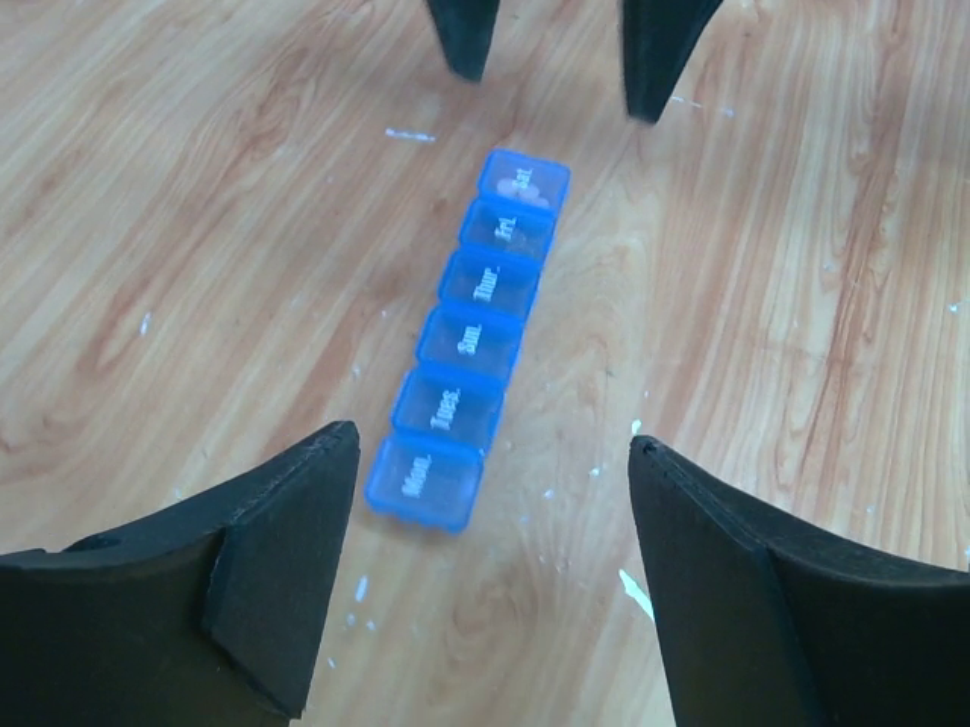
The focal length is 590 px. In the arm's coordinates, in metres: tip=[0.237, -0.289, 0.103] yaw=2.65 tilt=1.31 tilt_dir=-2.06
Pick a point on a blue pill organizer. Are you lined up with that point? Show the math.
Blue pill organizer: at (429, 462)
Spot straight below the gripper: (495, 514)
Offset right in the image ≈ -0.023 m
Offset up in the image ≈ 0.013 m
Image right, in the arm's axes = (cos(yaw), sin(yaw)) = (cos(2.65), sin(2.65)) = (-0.882, 0.472)
Image up, in the arm's axes = (-sin(yaw), cos(yaw)) = (-0.472, -0.882)
Move = offset right × image right + offset up × image up = -0.023 × (-0.882, 0.472) + 0.013 × (-0.472, -0.882) = (0.014, -0.022) m
New position = tip + move = (0.237, -0.289) + (0.014, -0.022) = (0.251, -0.311) m
Distance to move = √(0.014² + (-0.022)²) = 0.026 m
Lined up (within 0.02 m)? 0.026 ≥ 0.02, so no
